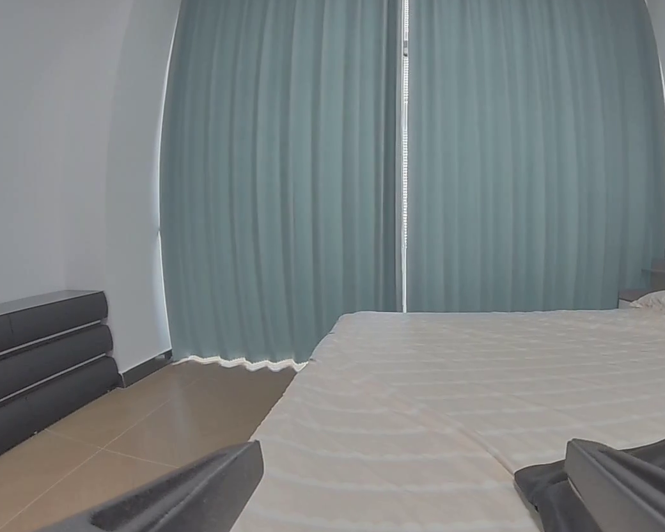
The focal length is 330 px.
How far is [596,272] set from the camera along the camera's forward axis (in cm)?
161.3

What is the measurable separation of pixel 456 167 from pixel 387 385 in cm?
142.6

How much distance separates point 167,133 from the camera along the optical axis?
6.850 ft

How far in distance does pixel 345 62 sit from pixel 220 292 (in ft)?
5.201

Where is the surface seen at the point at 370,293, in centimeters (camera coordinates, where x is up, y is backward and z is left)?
(-15.7, -191.8, -21.7)

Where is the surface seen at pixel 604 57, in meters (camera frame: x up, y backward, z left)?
(1.399, -1.456, -1.641)

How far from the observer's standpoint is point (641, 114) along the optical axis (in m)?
1.436

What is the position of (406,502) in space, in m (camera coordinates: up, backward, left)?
(-0.313, -0.370, -0.084)

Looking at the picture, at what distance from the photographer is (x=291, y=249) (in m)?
1.996

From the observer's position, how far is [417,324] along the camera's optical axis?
4.265 feet

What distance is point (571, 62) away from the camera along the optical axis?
5.000ft

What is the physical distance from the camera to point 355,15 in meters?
1.794

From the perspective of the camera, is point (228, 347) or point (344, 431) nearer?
point (344, 431)

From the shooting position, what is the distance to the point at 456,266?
1.793 meters

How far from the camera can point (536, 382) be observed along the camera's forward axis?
67.0 cm

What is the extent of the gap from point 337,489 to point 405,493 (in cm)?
9.5

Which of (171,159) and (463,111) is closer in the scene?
(463,111)

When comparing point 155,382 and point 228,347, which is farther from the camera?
point 228,347

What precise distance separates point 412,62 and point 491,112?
1.794ft

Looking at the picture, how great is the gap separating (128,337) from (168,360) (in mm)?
392

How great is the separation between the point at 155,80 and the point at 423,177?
183.4cm
